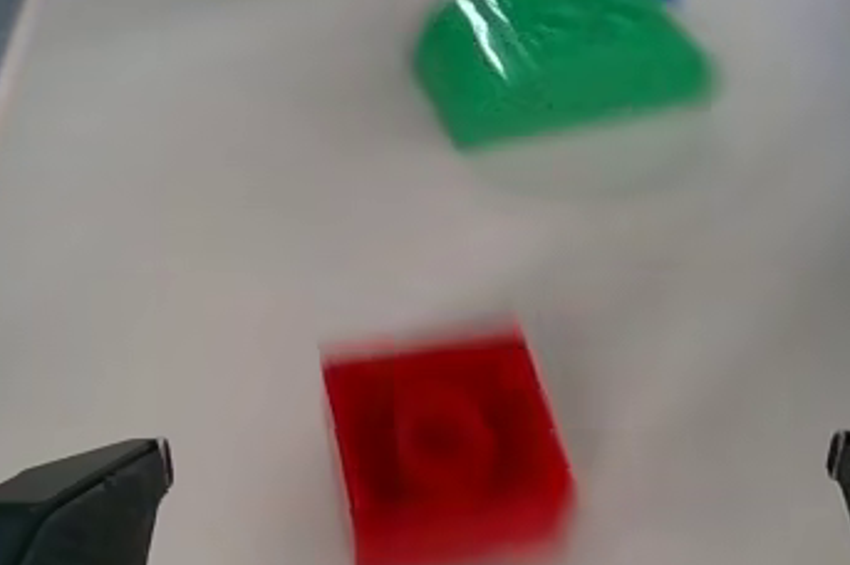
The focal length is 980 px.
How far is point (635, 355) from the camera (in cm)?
18.4
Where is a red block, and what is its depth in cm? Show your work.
Pixel: (449, 444)
Endpoints: (342, 470), (555, 435)
Size in pixels = sqrt((555 - 342)^2 + (470 - 435)^2) = 216 px
Physical size: about 3.2 cm
Depth = focal length * physical size / size in pixels = 980 * 3.2 / 216 = 14.5 cm
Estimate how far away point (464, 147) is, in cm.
21.1
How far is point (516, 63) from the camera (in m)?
0.201
